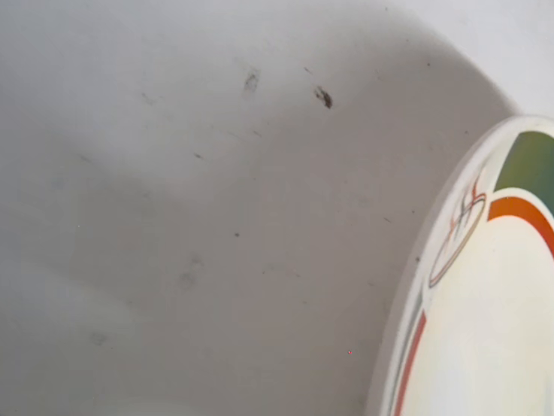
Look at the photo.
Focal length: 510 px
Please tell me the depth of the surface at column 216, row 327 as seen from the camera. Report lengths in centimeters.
Approximately 12.5 cm.
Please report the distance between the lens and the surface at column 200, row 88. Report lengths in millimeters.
I'd say 132 mm.
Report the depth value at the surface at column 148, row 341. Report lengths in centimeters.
The camera is 11.7 cm from the surface at column 148, row 341.
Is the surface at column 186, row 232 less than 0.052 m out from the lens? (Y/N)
N
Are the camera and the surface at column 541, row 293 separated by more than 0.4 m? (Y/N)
N
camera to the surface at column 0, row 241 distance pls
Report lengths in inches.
The surface at column 0, row 241 sits about 4.2 in away.
